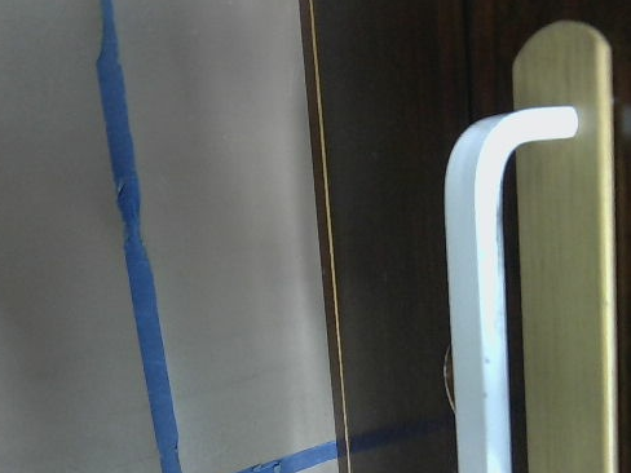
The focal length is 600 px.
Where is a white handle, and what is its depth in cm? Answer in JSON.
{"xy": [482, 356], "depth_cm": 14.5}
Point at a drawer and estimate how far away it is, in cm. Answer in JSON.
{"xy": [405, 225], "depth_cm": 22.7}
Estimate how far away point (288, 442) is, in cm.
29.8
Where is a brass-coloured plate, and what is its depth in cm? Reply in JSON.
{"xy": [566, 225], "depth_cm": 15.2}
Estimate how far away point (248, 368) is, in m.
0.284
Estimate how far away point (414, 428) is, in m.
0.244
